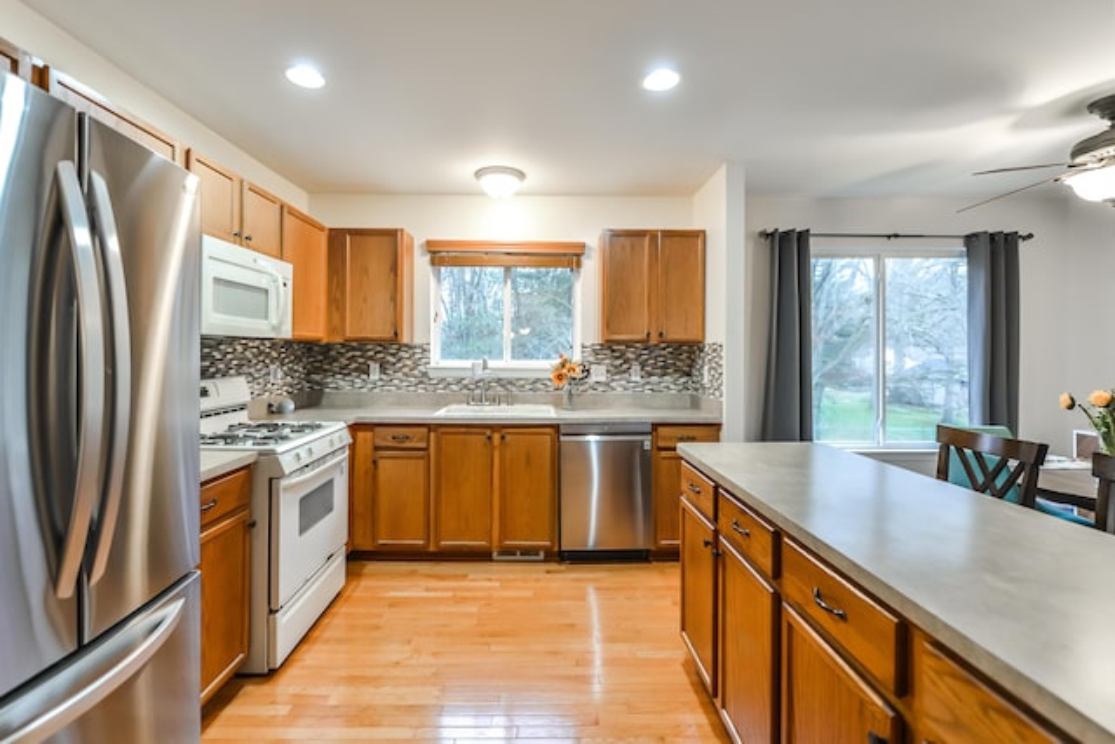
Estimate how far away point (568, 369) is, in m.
3.56
